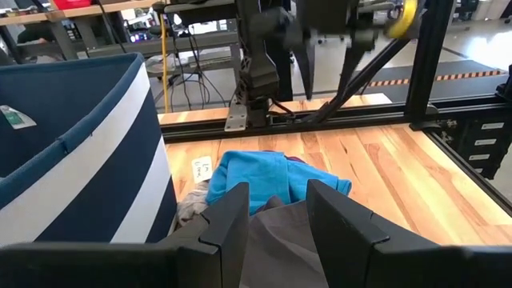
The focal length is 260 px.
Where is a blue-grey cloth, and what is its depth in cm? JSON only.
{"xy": [276, 176], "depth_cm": 38.1}
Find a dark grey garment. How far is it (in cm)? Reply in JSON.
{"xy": [282, 261], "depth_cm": 26.5}
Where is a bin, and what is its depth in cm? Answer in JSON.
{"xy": [88, 190], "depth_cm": 17.4}
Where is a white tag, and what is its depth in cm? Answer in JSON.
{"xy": [198, 169], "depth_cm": 54.0}
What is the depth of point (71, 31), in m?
2.127
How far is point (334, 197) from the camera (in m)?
0.086
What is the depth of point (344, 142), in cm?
57.6
